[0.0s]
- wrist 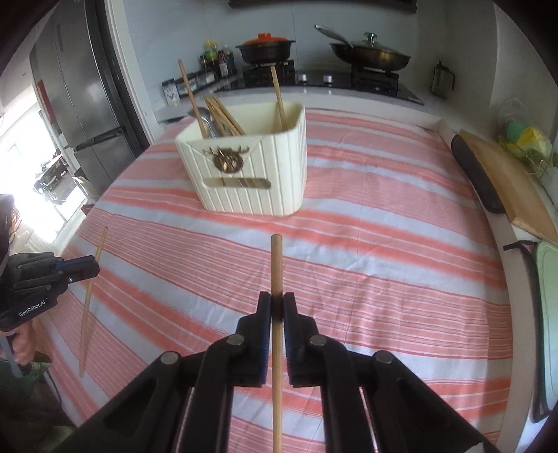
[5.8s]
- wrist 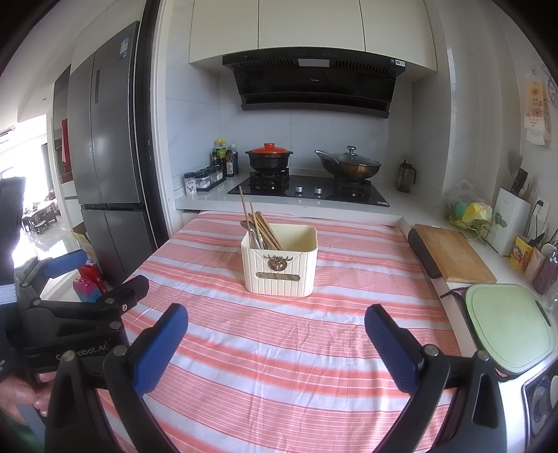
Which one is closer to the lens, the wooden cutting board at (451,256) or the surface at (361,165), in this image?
The wooden cutting board at (451,256).
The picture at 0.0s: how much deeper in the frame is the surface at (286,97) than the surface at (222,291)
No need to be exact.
~0.29 meters.
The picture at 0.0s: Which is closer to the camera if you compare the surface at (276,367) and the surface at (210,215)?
The surface at (276,367).
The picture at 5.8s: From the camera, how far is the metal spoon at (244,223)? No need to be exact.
~0.53 meters.
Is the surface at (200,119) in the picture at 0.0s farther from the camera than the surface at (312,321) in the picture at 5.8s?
No.
